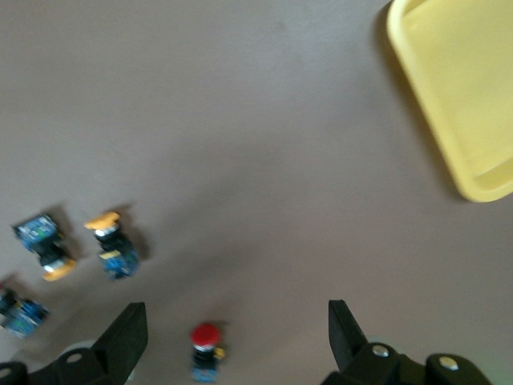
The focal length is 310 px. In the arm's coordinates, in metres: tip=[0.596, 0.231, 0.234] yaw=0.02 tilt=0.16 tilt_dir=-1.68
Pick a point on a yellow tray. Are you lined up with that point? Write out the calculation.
Yellow tray: pixel (453, 44)
Going straight down, the gripper lands at: (251, 190)
Gap right in the picture ~ 0.229 m
Gap up in the picture ~ 0.166 m
Picture right, in the arm's axes = (cos(yaw), sin(yaw)) = (cos(0.02), sin(0.02)) = (1.000, 0.020)
Picture up, in the arm's axes = (-sin(yaw), cos(yaw)) = (-0.020, 1.000)
Move = gap right * picture right + gap up * picture up = 0.229 * (1.000, 0.020) + 0.166 * (-0.020, 1.000) = (0.226, 0.171) m
Target = tip + move = (0.596, 0.231) + (0.226, 0.171) = (0.822, 0.402) m
Length of the move = sqrt(0.226**2 + 0.171**2) = 0.283 m
Lined up (within 0.02 m)? 0.283 >= 0.02, so no
